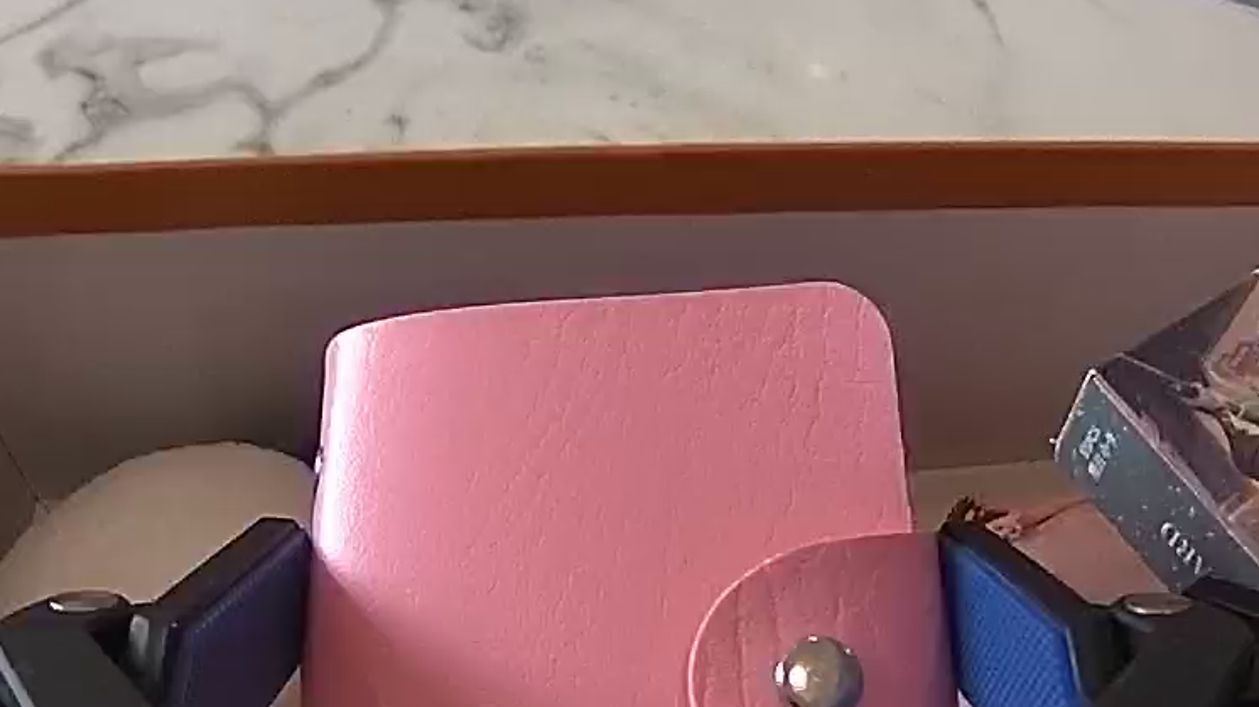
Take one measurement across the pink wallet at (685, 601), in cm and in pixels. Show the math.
True span: about 7.0 cm
Edge pixels: (309, 613), (940, 593)
Span in pixels = sqrt((940 - 309)^2 + (613 - 593)^2) = 631 px
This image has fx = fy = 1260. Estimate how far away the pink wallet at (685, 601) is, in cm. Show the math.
Distance from the camera = focal length * true span / span in pixels = 1260 * 7.0 / 631 = 14.0 cm
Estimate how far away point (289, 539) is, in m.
0.14
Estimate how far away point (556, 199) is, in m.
0.22
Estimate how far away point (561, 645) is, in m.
0.13
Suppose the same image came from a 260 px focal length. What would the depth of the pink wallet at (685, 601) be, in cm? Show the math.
Distance from the camera = focal length * true span / span in pixels = 260 * 7.0 / 631 = 2.9 cm
